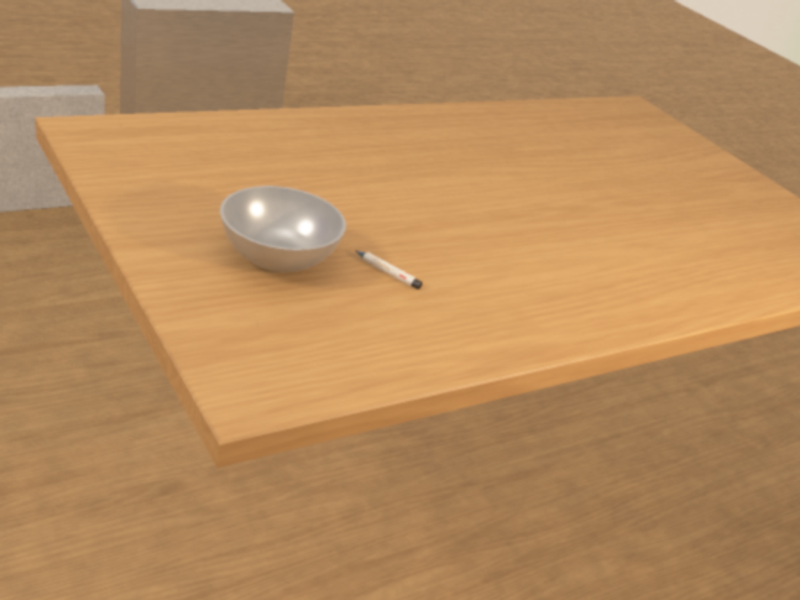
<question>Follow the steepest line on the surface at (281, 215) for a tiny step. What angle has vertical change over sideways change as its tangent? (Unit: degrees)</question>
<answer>55</answer>
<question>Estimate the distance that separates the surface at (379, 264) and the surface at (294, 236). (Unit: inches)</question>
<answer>4</answer>
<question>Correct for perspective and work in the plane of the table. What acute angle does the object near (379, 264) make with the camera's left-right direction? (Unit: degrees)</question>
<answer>35</answer>
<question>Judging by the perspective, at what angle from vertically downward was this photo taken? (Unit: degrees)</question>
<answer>57</answer>
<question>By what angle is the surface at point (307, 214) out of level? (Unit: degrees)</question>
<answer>63</answer>
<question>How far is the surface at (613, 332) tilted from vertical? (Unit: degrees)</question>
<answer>90</answer>
